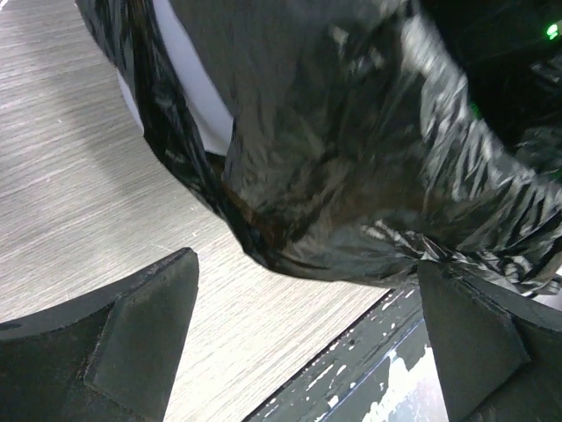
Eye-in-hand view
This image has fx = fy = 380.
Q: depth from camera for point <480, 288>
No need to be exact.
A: 10 centimeters
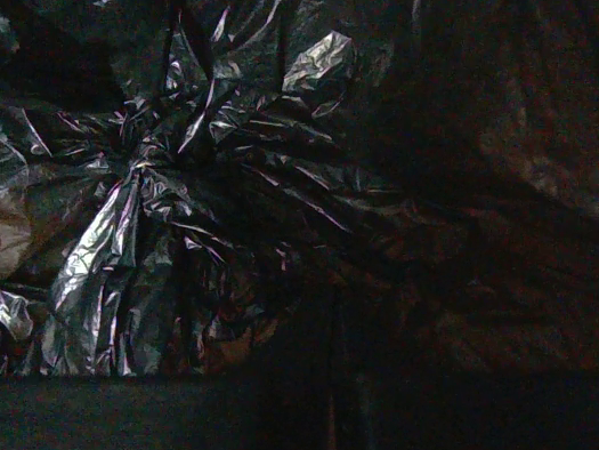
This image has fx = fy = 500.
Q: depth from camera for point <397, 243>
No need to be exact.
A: 14 centimeters
